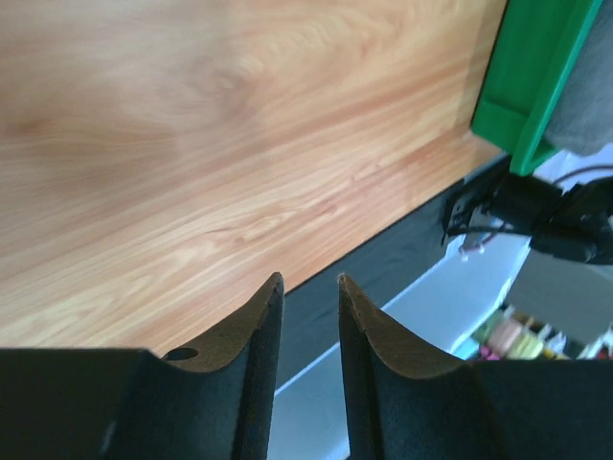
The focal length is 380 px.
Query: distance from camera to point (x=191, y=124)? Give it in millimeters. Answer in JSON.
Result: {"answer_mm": 164}
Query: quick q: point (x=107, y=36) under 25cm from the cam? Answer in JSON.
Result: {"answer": true}
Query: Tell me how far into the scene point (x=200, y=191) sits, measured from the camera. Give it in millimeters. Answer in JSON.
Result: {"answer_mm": 186}
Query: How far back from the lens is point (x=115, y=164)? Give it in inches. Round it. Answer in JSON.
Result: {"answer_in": 6}
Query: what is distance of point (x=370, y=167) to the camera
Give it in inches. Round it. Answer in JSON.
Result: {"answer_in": 11}
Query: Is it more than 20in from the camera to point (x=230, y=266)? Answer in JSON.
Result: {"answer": false}
